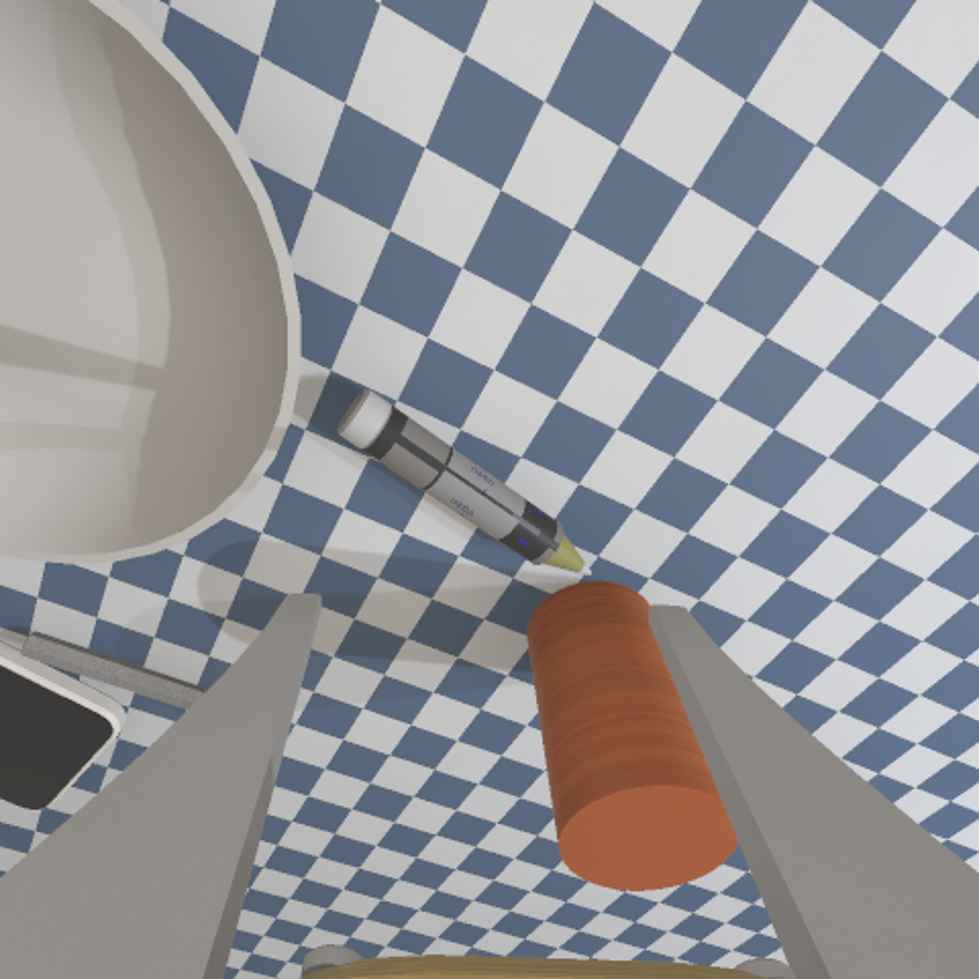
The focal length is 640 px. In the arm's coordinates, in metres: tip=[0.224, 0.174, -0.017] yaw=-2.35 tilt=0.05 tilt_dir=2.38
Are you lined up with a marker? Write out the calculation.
Marker: pixel (457, 482)
Spot straight below the gripper: (473, 444)
Gap right in the picture ≈ -0.004 m
Gap up in the picture ≈ -0.004 m
Picture right, in the arm's axes = (cos(yaw), sin(yaw)) = (cos(-2.35), sin(-2.35)) = (-0.703, -0.711)
Picture up, in the arm's axes = (-sin(yaw), cos(yaw)) = (0.711, -0.703)
Move = gap right × picture right + gap up × picture up = -0.004 × (-0.703, -0.711) + (-0.004) × (0.711, -0.703) = (0.000, 0.006) m
Goal = tip + move = (0.224, 0.174) + (0.000, 0.006) = (0.224, 0.180) m
Distance to move = √(0.000² + 0.006²) = 0.006 m
Lined up (within 0.02 m)? 0.006 < 0.02, so yes
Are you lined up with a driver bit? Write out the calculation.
Driver bit: pixel (111, 670)
Spot straight below the gripper: (473, 444)
Gap right in the picture ≈ -0.121 m
Gap up in the picture ≈ -0.089 m
Picture right, in the arm's axes = (cos(yaw), sin(yaw)) = (cos(-2.35), sin(-2.35)) = (-0.703, -0.711)
Picture up, in the arm's axes = (-sin(yaw), cos(yaw)) = (0.711, -0.703)
Move = gap right × picture right + gap up × picture up = -0.121 × (-0.703, -0.711) + (-0.089) × (0.711, -0.703) = (0.022, 0.149) m
Goal = tip + move = (0.224, 0.174) + (0.022, 0.149) = (0.246, 0.323) m
Distance to move = √(0.022² + 0.149²) = 0.151 m
Lined up (within 0.02 m)? 0.151 ≥ 0.02, so no
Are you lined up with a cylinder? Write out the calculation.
Cylinder: pixel (621, 745)
Spot straight below the gripper: (473, 444)
Gap right in the picture ≈ 0.037 m
Gap up in the picture ≈ -0.049 m
Picture right, in the arm's axes = (cos(yaw), sin(yaw)) = (cos(-2.35), sin(-2.35)) = (-0.703, -0.711)
Picture up, in the arm's axes = (-sin(yaw), cos(yaw)) = (0.711, -0.703)
Move = gap right × picture right + gap up × picture up = 0.037 × (-0.703, -0.711) + (-0.049) × (0.711, -0.703) = (-0.061, 0.008) m
Goal = tip + move = (0.224, 0.174) + (-0.061, 0.008) = (0.163, 0.182) m
Distance to move = √((-0.061)² + 0.008²) = 0.062 m
Lined up (within 0.02 m)? 0.062 ≥ 0.02, so no
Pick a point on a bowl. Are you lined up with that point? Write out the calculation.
Bowl: pixel (27, 276)
Spot straight below the gripper: (473, 444)
Gap right in the picture ≈ -0.113 m
Gap up in the picture ≈ 0.045 m
Picture right, in the arm's axes = (cos(yaw), sin(yaw)) = (cos(-2.35), sin(-2.35)) = (-0.703, -0.711)
Picture up, in the arm's axes = (-sin(yaw), cos(yaw)) = (0.711, -0.703)
Move = gap right × picture right + gap up × picture up = -0.113 × (-0.703, -0.711) + 0.045 × (0.711, -0.703) = (0.111, 0.049) m
Goal = tip + move = (0.224, 0.174) + (0.111, 0.049) = (0.335, 0.223) m
Distance to move = √(0.111² + 0.049²) = 0.121 m
Lined up (within 0.02 m)? 0.121 ≥ 0.02, so no
